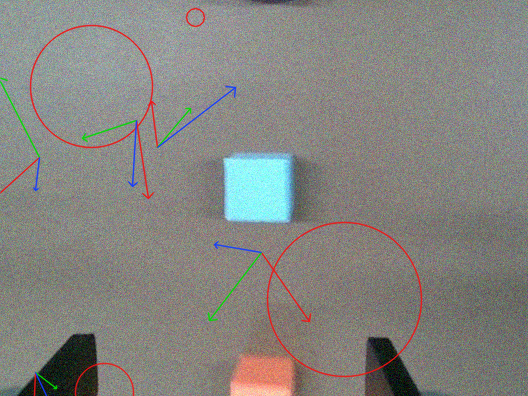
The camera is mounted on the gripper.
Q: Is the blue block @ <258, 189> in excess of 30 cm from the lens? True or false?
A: true
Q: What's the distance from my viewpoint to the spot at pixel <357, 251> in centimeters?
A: roughly 49.8 cm
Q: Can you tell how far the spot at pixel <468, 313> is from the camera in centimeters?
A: roughly 49.7 cm
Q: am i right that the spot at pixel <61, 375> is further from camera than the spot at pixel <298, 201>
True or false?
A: false
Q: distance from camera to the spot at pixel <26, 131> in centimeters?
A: roughly 51.6 cm
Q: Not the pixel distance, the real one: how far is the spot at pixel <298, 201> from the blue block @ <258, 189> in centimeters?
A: roughly 7.4 cm
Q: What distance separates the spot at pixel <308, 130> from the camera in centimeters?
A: roughly 48.0 cm
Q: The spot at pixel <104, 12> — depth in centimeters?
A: roughly 48.1 cm
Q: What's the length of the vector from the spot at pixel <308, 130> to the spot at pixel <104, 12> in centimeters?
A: roughly 25.1 cm
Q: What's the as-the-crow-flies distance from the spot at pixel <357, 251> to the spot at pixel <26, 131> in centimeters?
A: roughly 39.1 cm
